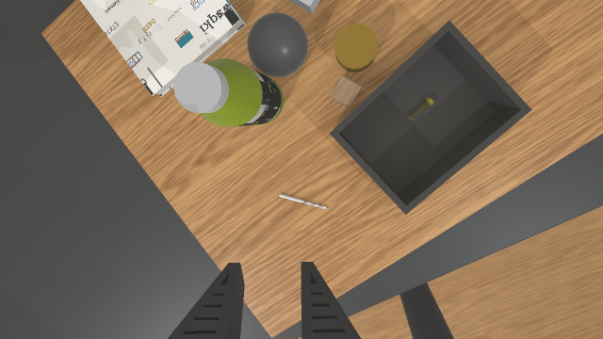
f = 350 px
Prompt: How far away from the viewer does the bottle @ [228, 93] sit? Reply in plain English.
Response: I'd say 0.23 m.

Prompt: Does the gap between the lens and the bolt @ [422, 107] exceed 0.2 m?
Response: Yep.

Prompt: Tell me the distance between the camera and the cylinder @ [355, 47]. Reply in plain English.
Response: The depth is 0.32 m.

